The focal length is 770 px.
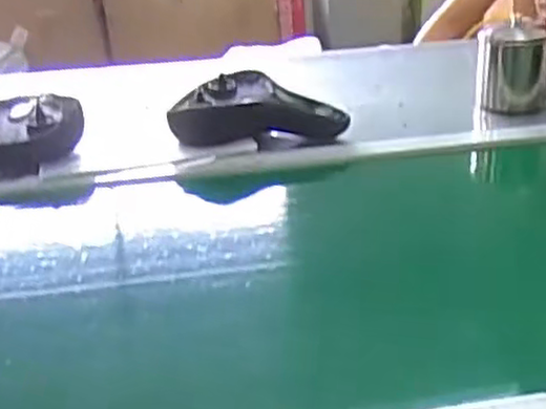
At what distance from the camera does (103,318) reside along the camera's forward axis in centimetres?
75.1

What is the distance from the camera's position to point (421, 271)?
127.4 cm

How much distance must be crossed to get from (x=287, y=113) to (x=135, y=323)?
0.52 metres

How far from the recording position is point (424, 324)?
1254 mm

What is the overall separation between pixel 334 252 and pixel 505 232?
33.2 centimetres

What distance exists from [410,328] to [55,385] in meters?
0.67

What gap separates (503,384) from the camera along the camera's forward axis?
1.28 metres

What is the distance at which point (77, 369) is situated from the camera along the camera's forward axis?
71.1 centimetres

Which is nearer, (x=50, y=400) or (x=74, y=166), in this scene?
(x=50, y=400)

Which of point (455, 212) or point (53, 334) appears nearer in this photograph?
point (53, 334)

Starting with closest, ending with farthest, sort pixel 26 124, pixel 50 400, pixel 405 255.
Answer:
pixel 50 400 → pixel 26 124 → pixel 405 255

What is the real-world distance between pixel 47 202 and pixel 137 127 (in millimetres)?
493

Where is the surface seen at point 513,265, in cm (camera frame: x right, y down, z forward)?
(41.7, 10.6, 131.4)

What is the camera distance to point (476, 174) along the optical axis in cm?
130.3

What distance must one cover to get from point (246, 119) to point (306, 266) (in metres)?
0.38

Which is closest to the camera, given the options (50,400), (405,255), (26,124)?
(50,400)

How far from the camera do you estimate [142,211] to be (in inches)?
43.93

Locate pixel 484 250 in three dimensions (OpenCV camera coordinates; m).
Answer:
(0.364, 0.079, 1.309)

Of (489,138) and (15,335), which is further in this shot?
(489,138)

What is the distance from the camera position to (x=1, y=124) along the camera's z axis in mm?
1147

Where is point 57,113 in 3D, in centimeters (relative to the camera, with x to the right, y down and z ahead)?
(-31.6, -13.3, 113.5)

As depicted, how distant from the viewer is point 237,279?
79.5cm

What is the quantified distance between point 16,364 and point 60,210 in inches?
17.65
